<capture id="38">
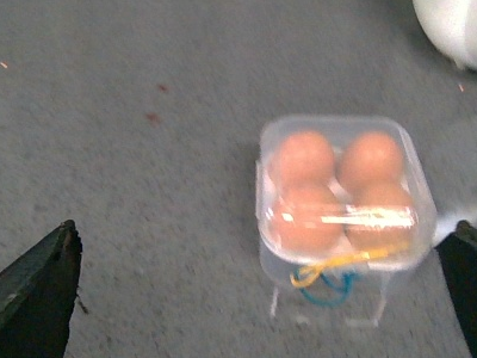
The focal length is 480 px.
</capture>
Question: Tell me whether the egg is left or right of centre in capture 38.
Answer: right

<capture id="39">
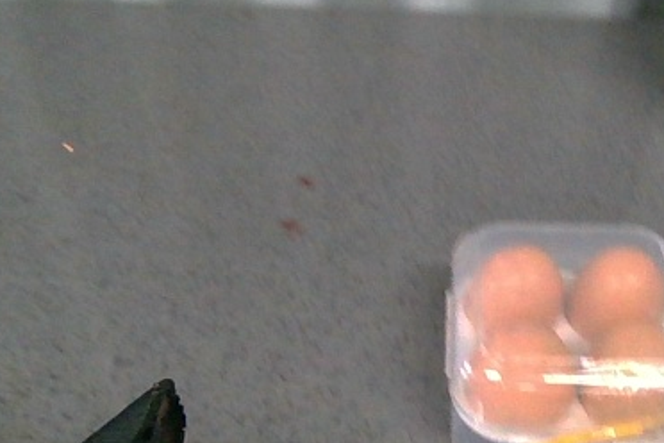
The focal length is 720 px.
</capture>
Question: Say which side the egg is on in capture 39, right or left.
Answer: right

